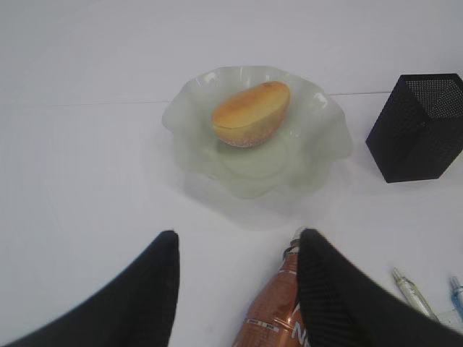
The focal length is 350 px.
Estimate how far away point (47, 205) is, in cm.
38.7
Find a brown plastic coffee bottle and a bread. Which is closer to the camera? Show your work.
Brown plastic coffee bottle: pixel (272, 324), depth ≈ 26.8 cm
Bread: pixel (248, 117), depth ≈ 40.9 cm
Compare the depths: 26.8 < 40.9
Answer: brown plastic coffee bottle
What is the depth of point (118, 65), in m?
0.55
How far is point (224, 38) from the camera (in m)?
0.62
